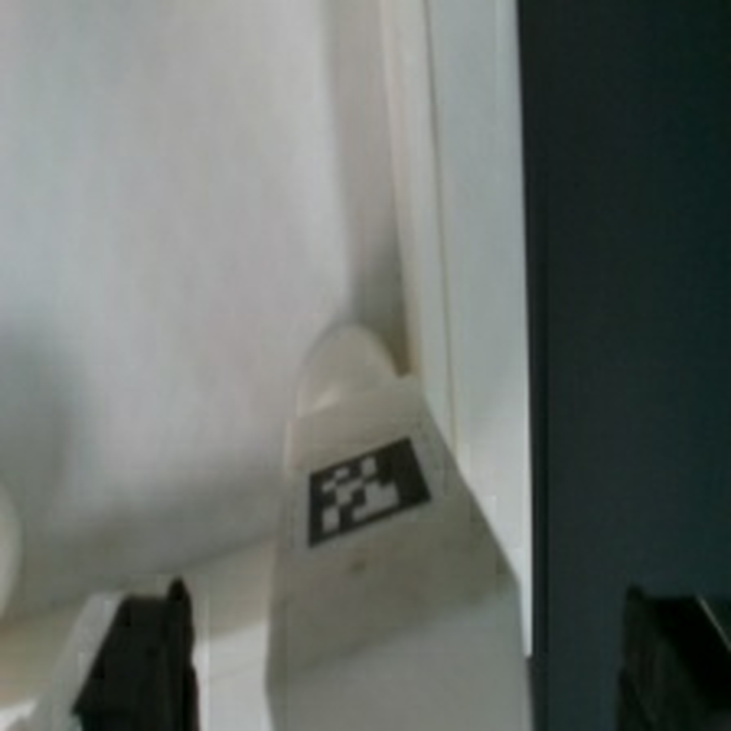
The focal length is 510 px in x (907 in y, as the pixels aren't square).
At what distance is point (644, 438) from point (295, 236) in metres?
0.128

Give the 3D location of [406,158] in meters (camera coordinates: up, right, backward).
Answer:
(0.028, 0.009, -0.126)

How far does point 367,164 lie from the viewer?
14.8cm

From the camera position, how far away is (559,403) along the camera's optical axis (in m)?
0.174

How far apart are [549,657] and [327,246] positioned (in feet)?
0.400

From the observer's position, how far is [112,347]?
0.146 metres

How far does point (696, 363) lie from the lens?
181 mm

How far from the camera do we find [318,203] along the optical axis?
148 mm

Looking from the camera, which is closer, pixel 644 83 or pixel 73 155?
pixel 73 155

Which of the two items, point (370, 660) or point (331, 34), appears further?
point (331, 34)

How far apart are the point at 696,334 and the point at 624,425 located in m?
0.030

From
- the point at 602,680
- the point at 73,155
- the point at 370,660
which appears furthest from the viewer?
the point at 602,680

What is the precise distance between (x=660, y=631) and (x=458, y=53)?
81 mm

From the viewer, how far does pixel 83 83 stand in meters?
0.133

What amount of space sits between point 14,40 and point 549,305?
15.6cm

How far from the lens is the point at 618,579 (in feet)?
0.632

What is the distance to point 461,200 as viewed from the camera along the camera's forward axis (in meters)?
0.128

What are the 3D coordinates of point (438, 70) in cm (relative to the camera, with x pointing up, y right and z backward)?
(3.8, 1.6, -12.1)

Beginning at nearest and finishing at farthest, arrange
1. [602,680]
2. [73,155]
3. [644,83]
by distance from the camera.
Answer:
[73,155] < [644,83] < [602,680]

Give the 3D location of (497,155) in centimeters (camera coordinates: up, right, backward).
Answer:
(2.8, 3.1, -12.7)

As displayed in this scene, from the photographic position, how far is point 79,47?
131 millimetres

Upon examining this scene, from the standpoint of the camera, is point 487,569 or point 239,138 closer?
point 487,569

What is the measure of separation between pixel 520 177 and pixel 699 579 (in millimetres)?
136
